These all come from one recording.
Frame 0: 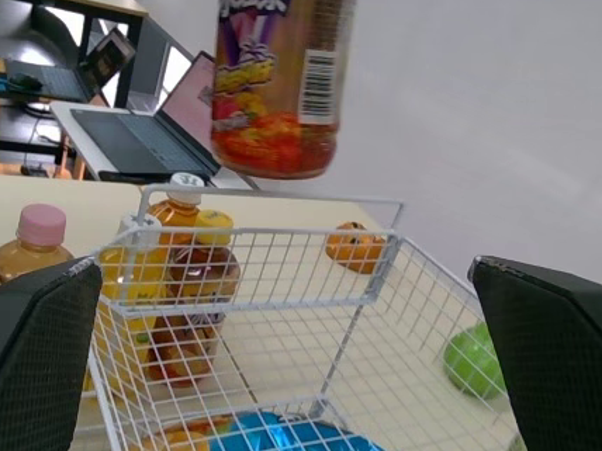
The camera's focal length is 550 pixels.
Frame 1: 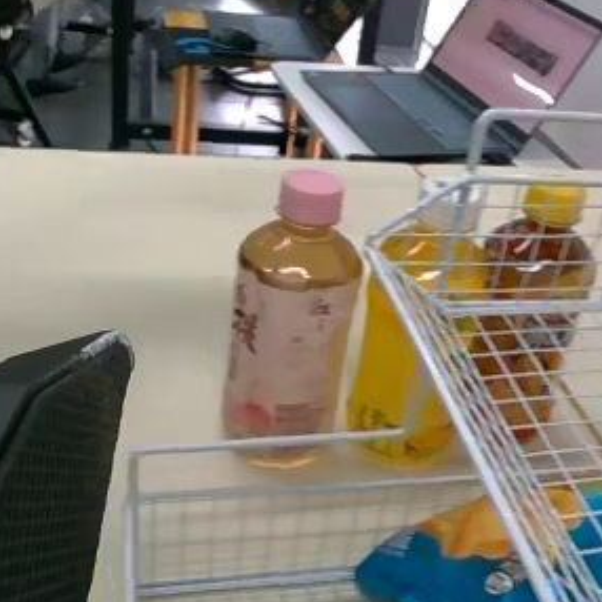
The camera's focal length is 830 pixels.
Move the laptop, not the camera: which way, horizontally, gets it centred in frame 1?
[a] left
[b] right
a
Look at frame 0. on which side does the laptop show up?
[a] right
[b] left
b
